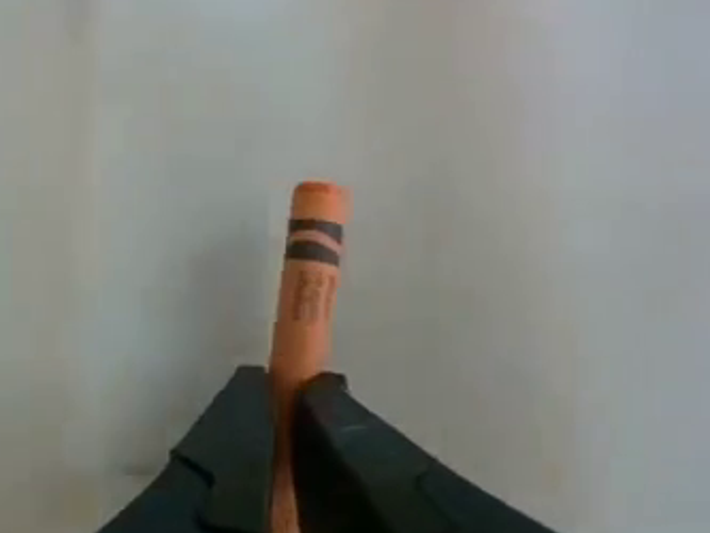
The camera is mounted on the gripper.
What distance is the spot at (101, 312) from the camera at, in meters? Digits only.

0.116

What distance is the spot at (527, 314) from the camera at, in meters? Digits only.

0.126

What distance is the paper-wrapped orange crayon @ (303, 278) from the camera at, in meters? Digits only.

0.102

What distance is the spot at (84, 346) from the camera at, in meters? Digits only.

0.114

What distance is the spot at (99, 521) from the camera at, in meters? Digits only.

0.108

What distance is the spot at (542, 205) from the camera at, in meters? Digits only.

0.131

